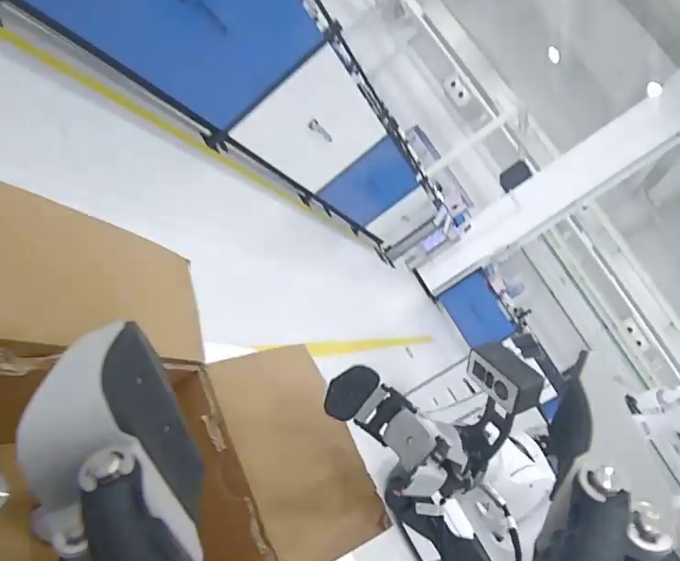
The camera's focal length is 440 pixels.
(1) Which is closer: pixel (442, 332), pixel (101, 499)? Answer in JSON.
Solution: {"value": "pixel (101, 499)"}
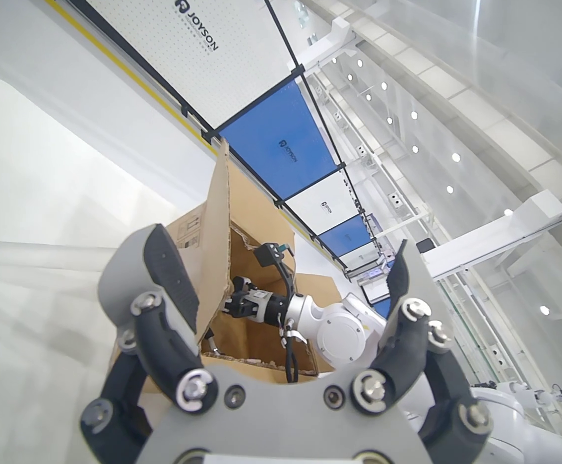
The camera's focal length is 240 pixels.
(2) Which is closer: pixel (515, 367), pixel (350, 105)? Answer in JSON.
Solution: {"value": "pixel (515, 367)"}
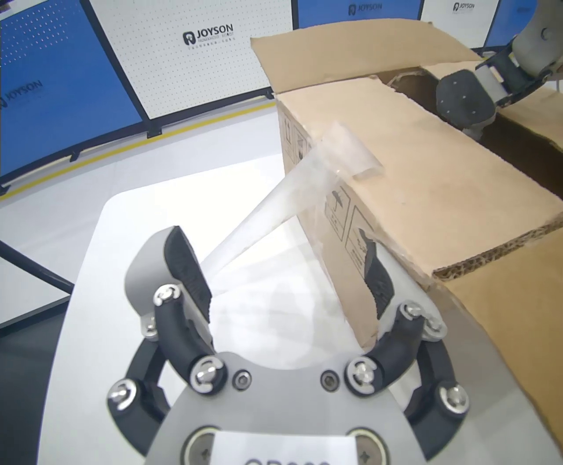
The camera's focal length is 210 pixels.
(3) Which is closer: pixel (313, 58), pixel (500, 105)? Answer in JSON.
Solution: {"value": "pixel (500, 105)"}
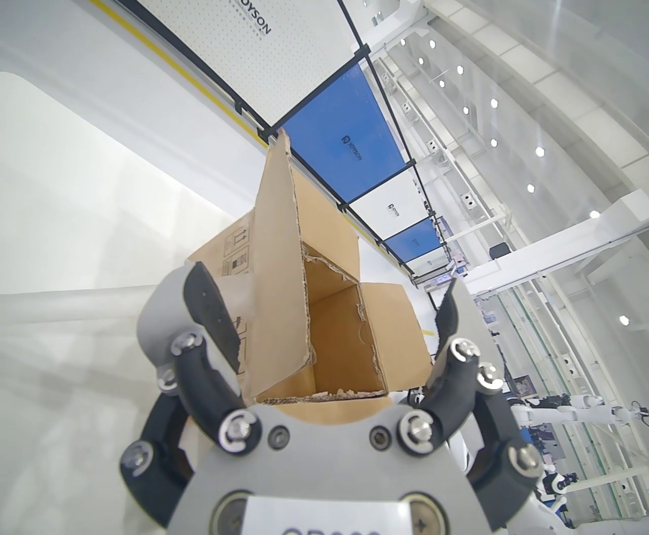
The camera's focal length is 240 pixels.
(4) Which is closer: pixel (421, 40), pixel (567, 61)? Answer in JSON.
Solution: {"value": "pixel (567, 61)"}
